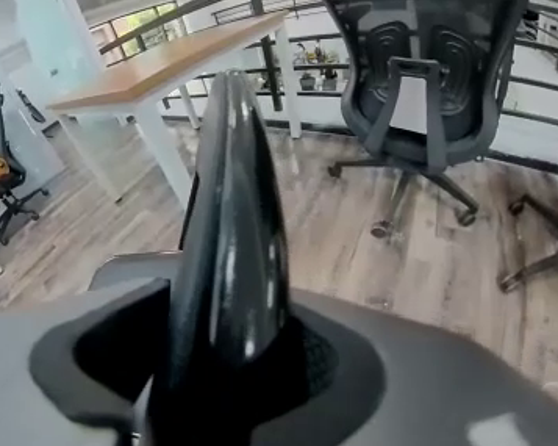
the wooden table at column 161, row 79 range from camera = 0.456 m.
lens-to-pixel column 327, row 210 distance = 1.071 m.
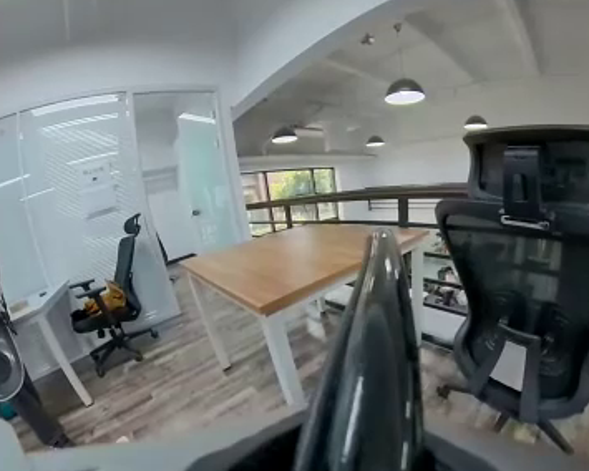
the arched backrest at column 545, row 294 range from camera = 0.387 m.
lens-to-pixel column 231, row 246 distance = 1.577 m.
